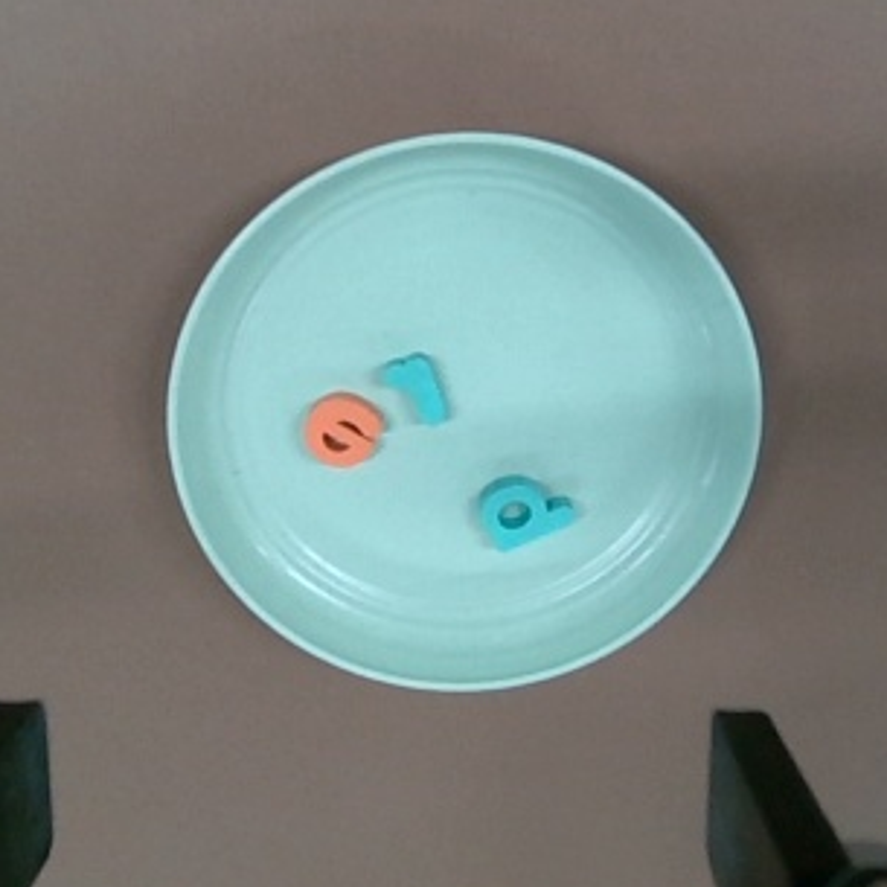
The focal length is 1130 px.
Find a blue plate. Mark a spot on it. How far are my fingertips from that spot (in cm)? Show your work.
Where the fingertips would meet: at (389, 734), depth ≈ 16.4 cm
Blue plate: at (583, 332), depth ≈ 39.2 cm
Ahead = object depth − fingertip depth = 39.2 − 16.4 = 22.8 cm
Right of the fingertips ≈ 5.2 cm
Down from the fingertips ≈ -5.7 cm
Distance = √(ahead² + right² + down²) = √(22.8² + 5.2² + (-5.7)²) = 24.1 cm
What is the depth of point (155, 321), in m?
0.39
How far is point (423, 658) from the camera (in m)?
0.41
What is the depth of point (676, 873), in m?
0.46
